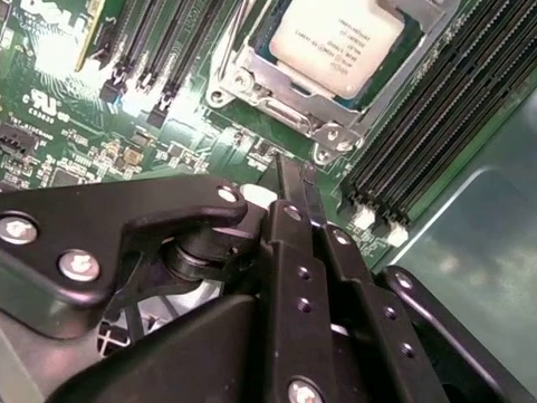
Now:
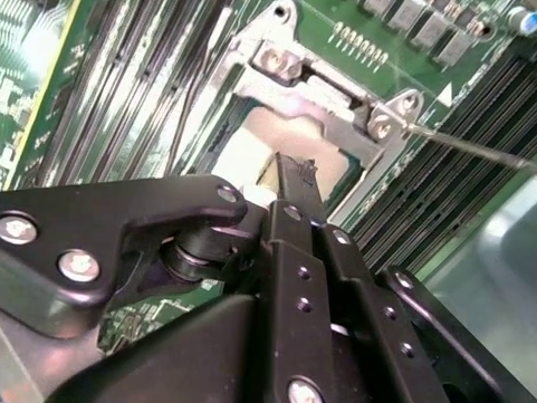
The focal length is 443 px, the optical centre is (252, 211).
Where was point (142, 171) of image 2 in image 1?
[207, 38]
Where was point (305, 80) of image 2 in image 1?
out of view
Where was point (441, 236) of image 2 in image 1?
[490, 107]
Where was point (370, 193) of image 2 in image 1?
[421, 62]
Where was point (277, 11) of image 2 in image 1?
out of view
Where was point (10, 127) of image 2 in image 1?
out of view
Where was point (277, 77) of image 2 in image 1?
out of view
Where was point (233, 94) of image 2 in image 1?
out of view
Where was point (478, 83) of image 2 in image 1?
out of view
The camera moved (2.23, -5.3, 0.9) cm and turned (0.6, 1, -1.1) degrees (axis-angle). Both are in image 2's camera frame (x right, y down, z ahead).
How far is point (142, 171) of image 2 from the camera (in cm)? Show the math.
Match in image 1: (207, 38)
Lens distortion: small
Corrected for the turn = (207, 38) rotated by (-0.6, -1, 1.1) degrees = (203, 42)
Parallax in y = 42 - 171 = -129 px
Pixels from centre = 42 - 211 = -169 px
Depth = (focal length * move down - pixels from centre * move ahead) / parallax = (443 * (-5.3) - (-169) * 0.9) / (-129) = (-2347.9 - (-152.1)) / (-129) = -2195.8 / (-129) = 17.0 cm
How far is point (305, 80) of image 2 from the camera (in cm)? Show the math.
Match in image 1: out of view, so can't triangulate
Depth by eye ≈ 15.1 cm
